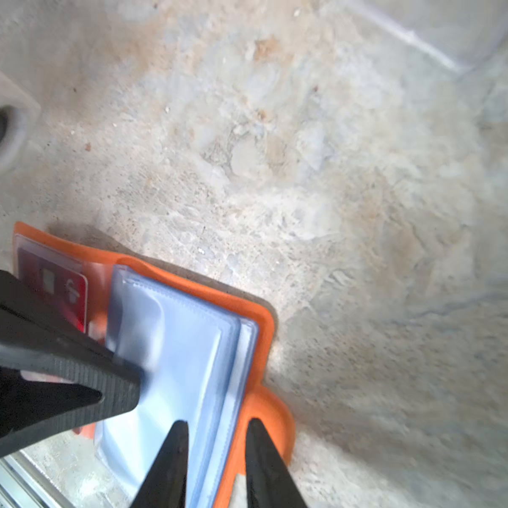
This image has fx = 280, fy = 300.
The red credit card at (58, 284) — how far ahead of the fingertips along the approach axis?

~63 mm

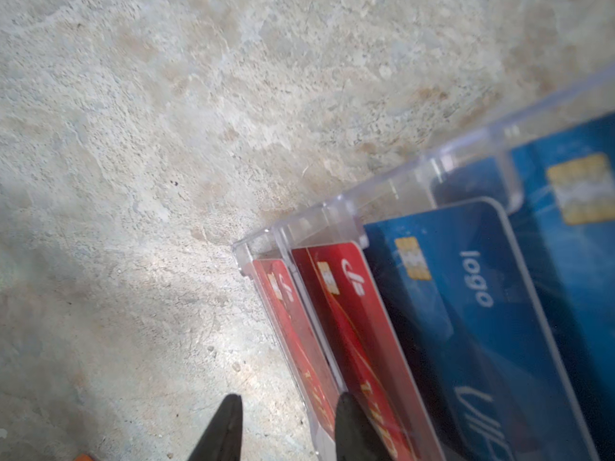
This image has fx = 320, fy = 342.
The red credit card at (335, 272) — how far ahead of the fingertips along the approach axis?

~22 mm

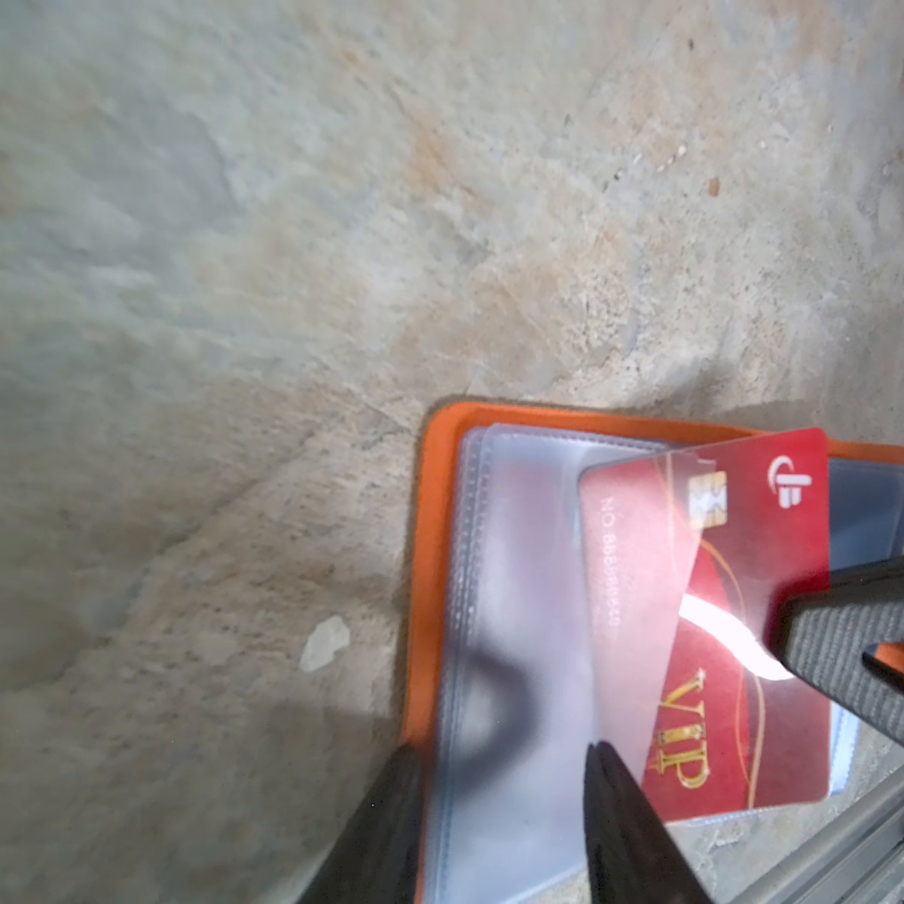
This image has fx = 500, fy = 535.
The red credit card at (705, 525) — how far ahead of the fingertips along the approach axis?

~30 mm

